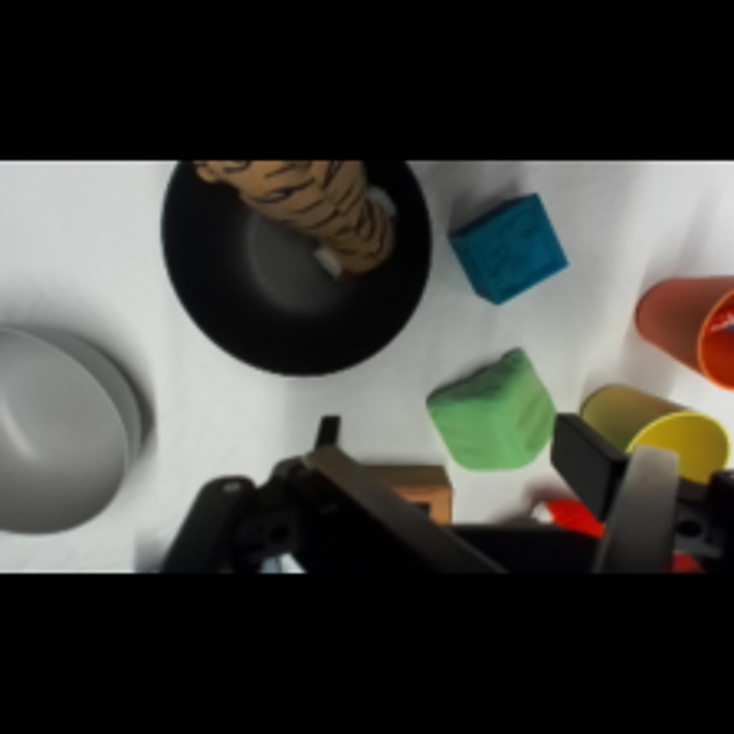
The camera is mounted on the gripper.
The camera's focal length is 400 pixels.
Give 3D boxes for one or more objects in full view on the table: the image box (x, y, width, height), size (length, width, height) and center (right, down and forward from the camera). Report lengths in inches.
green block: [429, 351, 128, 121], [3.8, 3.1, 1.9], [4.3, 1.7, 13.4] in

